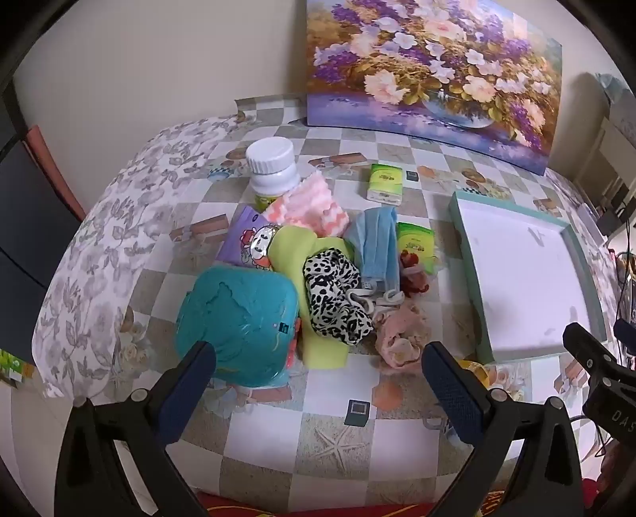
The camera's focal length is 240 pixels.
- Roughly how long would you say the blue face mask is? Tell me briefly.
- My estimate is 8.4cm.
